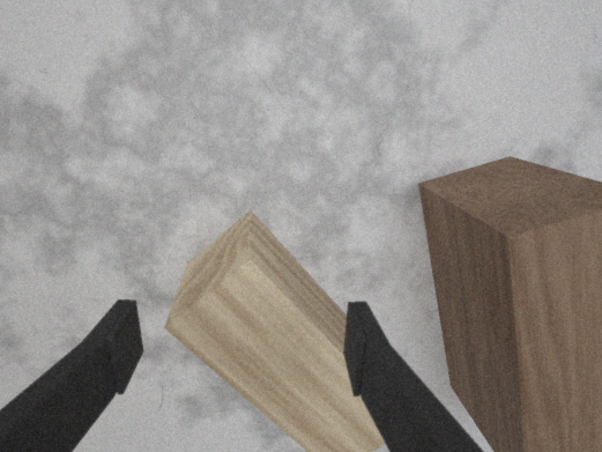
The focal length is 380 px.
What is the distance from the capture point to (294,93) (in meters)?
0.17

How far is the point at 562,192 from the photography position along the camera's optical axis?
141 millimetres

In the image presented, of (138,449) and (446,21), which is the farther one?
(138,449)

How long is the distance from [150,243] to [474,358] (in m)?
0.16

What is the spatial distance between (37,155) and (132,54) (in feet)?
0.20

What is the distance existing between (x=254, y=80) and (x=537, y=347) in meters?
0.15

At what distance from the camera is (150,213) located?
0.577 ft

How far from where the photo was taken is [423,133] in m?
0.18

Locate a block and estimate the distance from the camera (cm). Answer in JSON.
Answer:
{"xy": [274, 341], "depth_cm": 14.3}

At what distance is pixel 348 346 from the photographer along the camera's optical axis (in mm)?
115

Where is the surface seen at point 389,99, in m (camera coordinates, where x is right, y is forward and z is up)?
(0.039, 0.172, 0.056)

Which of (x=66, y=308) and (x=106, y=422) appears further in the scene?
(x=106, y=422)

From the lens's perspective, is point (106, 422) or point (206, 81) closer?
point (206, 81)

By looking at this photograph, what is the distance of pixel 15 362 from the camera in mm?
194

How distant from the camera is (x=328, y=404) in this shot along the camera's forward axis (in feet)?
0.52

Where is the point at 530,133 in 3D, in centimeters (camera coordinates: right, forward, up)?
(10.6, 18.6, 4.3)

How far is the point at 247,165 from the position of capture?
0.17m

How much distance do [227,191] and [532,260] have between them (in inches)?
4.78
